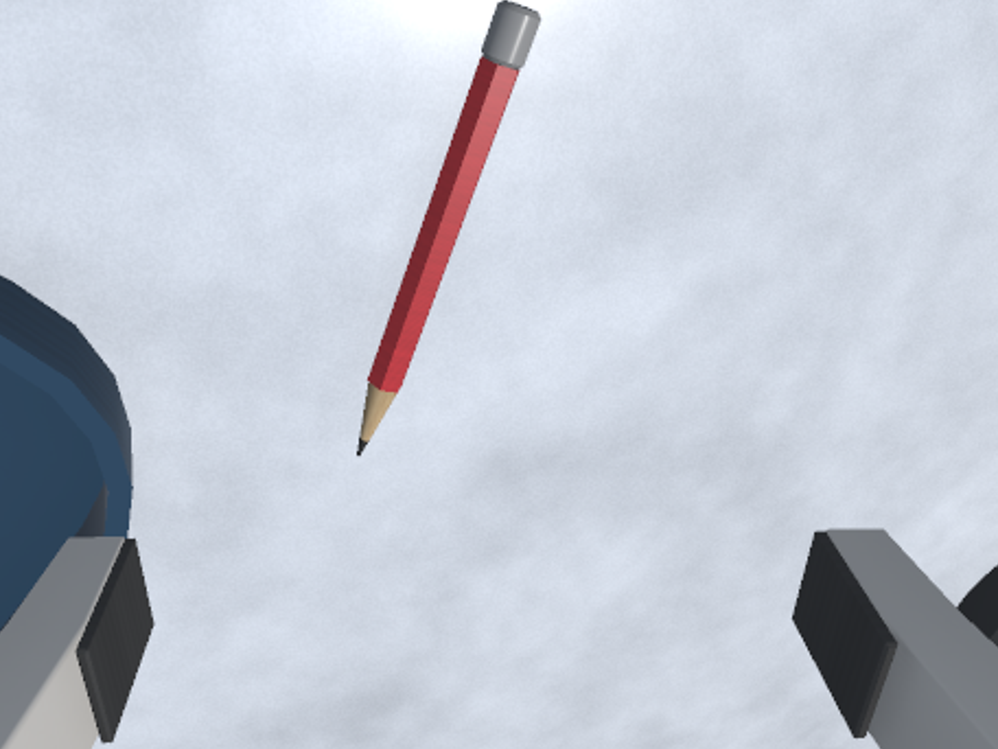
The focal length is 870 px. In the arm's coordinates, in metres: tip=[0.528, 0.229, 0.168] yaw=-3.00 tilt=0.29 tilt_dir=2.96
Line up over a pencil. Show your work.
Pencil: pixel (449, 204)
Spot straight below the gripper: (334, 278)
Offset right in the image ≈ 0.025 m
Offset up in the image ≈ 0.019 m
Image right, in the arm's axes = (cos(yaw), sin(yaw)) = (cos(-3.00), sin(-3.00)) = (-0.990, -0.141)
Image up, in the arm's axes = (-sin(yaw), cos(yaw)) = (0.141, -0.990)
Move = offset right × image right + offset up × image up = 0.025 × (-0.990, -0.141) + 0.019 × (0.141, -0.990) = (-0.022, -0.022) m
Target = tip + move = (0.528, 0.229) + (-0.022, -0.022) = (0.506, 0.207) m
Distance to move = √((-0.022)² + (-0.022)²) = 0.031 m
Already lined up (within 0.02 m)? 0.031 ≥ 0.02, so no
